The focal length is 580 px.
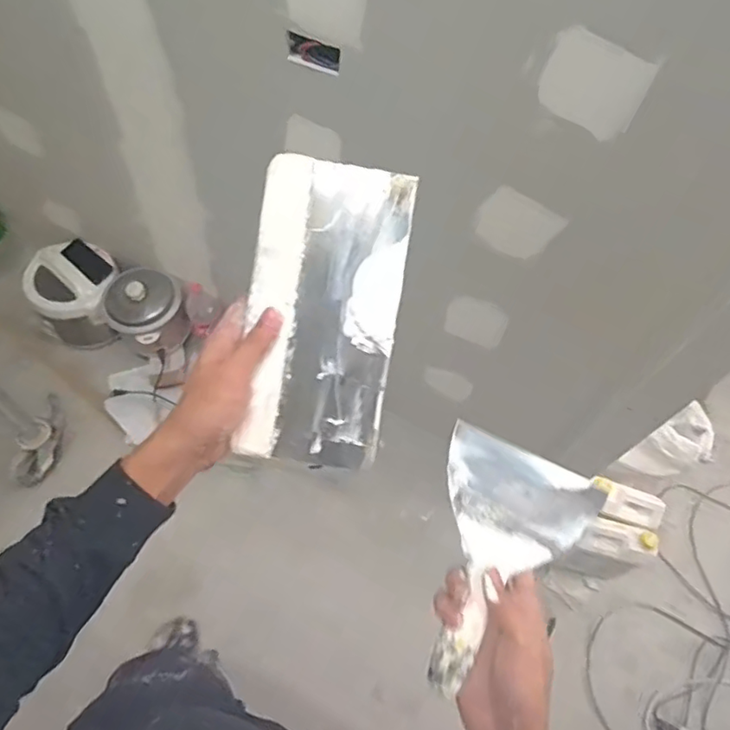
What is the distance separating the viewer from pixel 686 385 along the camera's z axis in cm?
100.4

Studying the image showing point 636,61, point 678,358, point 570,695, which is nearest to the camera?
point 636,61

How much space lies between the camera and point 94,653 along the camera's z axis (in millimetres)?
1348

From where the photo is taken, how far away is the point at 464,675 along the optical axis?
45.9 centimetres

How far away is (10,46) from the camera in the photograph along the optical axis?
1.295 meters

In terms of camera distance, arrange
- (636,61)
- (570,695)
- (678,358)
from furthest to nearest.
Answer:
(570,695)
(678,358)
(636,61)

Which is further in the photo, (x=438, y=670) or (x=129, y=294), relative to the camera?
(x=129, y=294)

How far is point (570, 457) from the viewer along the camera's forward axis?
1.279m

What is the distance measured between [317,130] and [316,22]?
8.34 inches

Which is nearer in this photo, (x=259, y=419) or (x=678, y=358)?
(x=259, y=419)

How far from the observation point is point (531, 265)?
107.6cm

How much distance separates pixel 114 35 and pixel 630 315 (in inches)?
42.24

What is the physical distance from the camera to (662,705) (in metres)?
1.425

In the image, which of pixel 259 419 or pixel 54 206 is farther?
pixel 54 206

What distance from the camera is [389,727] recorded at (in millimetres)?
1346

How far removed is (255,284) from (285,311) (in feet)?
0.105

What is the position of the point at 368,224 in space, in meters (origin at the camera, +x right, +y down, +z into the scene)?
(0.002, -0.114, 0.473)

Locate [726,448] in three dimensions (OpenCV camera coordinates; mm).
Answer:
(1134, 262, 1830)

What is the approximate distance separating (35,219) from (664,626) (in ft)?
6.981

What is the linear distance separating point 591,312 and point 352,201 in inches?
28.42

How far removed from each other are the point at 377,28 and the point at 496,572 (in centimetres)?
84.5

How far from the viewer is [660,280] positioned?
92.1cm

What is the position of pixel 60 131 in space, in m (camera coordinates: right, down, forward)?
(-0.765, -0.587, 1.462)
